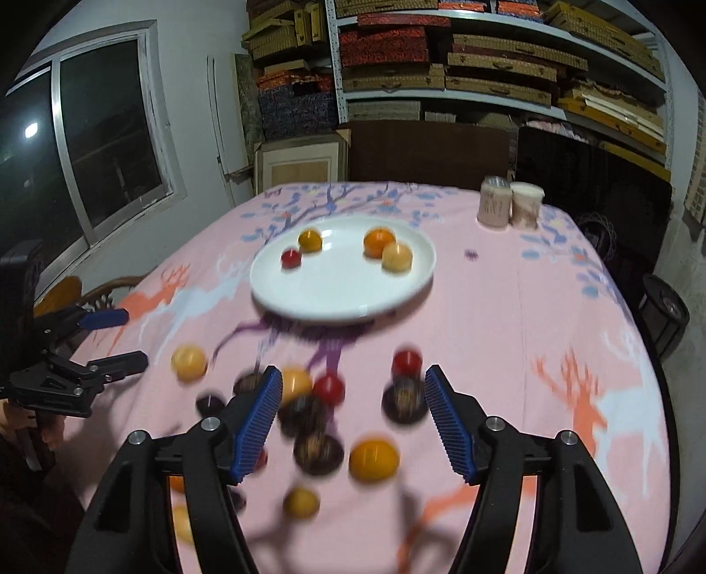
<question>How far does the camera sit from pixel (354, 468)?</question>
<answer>16.9 centimeters.</answer>
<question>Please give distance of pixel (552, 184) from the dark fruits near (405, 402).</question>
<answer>129.6 centimeters.</answer>
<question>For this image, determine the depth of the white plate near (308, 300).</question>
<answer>34.4 centimeters.</answer>
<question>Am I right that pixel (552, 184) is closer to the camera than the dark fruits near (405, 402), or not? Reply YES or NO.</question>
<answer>NO.</answer>
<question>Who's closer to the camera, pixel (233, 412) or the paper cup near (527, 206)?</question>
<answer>Pixel (233, 412).</answer>
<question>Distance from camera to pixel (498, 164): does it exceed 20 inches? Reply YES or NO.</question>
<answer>YES.</answer>
